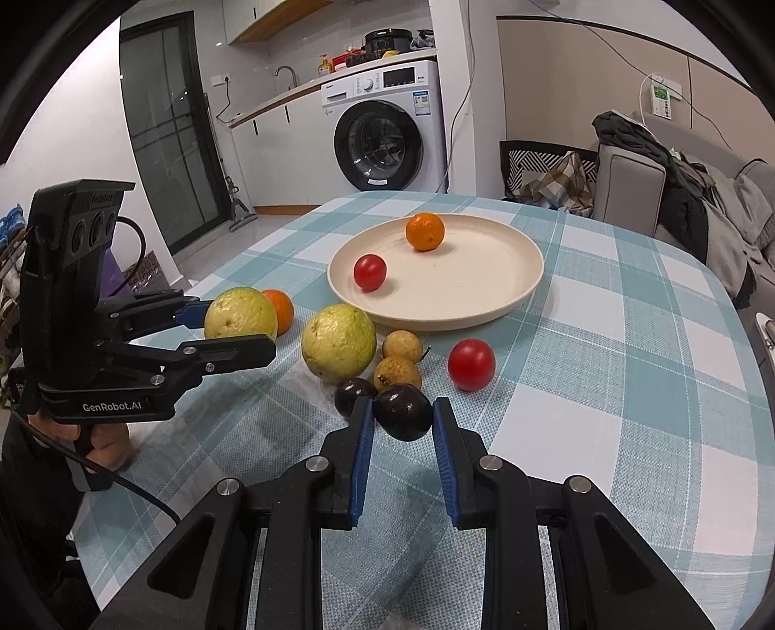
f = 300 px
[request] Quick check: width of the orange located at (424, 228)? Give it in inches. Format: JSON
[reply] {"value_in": 1.6}
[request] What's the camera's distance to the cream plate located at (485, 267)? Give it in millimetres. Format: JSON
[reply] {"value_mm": 278}
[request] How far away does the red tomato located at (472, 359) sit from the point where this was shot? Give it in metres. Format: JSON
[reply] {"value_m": 0.163}
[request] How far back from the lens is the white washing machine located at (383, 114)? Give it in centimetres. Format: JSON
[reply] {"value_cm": 100.6}
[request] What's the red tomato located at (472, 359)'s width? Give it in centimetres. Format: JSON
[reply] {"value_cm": 2.8}
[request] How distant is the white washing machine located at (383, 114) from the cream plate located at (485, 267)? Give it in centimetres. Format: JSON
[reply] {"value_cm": 114.8}
